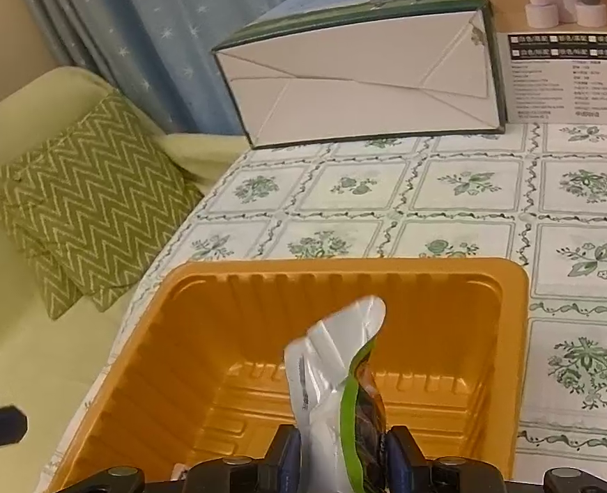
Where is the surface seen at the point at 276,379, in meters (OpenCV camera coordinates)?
(-0.017, 0.082, 0.317)

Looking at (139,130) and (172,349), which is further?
(139,130)

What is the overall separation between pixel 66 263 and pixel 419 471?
1101 millimetres

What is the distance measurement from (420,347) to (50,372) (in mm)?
911

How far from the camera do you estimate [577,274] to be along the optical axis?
298mm

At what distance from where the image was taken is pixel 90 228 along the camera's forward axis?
1057 mm

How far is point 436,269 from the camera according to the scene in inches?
10.06

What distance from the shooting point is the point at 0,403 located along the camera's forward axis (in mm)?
934

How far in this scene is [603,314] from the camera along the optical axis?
0.270 m

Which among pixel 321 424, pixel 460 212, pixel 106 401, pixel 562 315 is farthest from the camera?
pixel 460 212

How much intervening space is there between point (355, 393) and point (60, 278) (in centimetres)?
111.2

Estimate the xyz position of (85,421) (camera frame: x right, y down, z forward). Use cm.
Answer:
(-11.9, 9.0, 25.2)

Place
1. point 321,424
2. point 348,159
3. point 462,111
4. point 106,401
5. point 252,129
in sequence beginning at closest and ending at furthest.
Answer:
point 321,424 → point 106,401 → point 462,111 → point 348,159 → point 252,129

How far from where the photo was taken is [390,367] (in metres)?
0.290

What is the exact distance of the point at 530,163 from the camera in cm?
40.5

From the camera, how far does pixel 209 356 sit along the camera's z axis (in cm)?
32.8

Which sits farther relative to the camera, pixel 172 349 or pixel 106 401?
pixel 172 349

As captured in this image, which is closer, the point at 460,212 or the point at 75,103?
the point at 460,212

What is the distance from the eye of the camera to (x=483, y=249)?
342 mm

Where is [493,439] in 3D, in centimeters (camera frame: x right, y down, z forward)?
(7.0, 7.0, 17.6)

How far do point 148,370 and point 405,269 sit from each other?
0.509 feet

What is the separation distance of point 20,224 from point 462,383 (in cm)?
105.8

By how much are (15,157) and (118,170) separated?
0.850 ft
